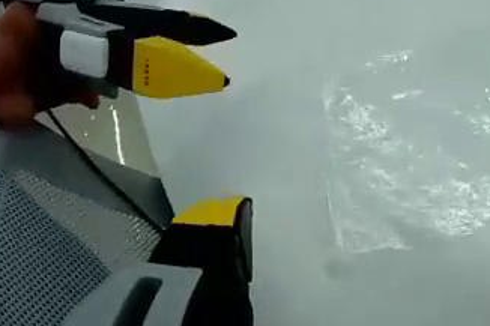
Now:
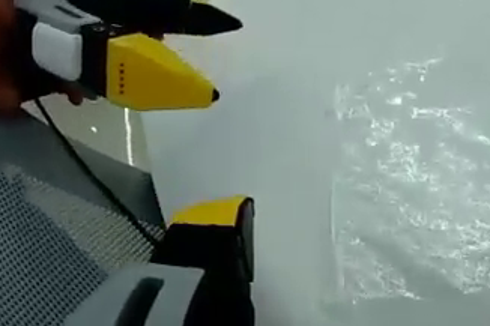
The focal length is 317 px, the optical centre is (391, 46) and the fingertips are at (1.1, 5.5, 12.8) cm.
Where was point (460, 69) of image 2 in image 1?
[436, 58]
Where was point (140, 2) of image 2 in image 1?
[146, 16]
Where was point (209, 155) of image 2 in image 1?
[212, 152]
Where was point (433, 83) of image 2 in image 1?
[412, 72]
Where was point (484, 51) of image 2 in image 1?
[456, 41]
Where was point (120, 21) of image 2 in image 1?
[138, 29]
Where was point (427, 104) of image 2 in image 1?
[406, 89]
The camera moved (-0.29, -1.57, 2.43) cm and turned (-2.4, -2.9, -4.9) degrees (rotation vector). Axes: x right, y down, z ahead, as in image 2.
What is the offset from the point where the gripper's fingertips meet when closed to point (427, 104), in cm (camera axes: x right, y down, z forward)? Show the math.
Same point in image 1: (406, 89)
Lens distortion: small
Without the rotation = (406, 89) rotated by (2.4, 2.9, 4.9) degrees = (419, 77)
Shift in y = 77 - 104 = -27 px
Pixels from centre = 77 - 46 = 31 px
Depth = (focal length * move down - pixels from centre * move ahead) / shift = (317 * (-1.57) - 31 * 2.43) / (-27) = (-497.69 - 75.33) / (-27) = -573.02 / (-27) = 21.2 cm
Right of the camera = (x - centre x) * depth / focal length = (427 - 391) * 21.2 / 317 = 2.4 cm
Down from the camera = (y - centre y) * depth / focal length = (104 - 46) * 21.2 / 317 = 3.9 cm
Offset = (right, down, depth) - fingertips = (2.4, 3.9, 21.2) - (1.1, 5.5, 12.8) = (1.3, -1.6, 8.4) cm
Between the fingers? no
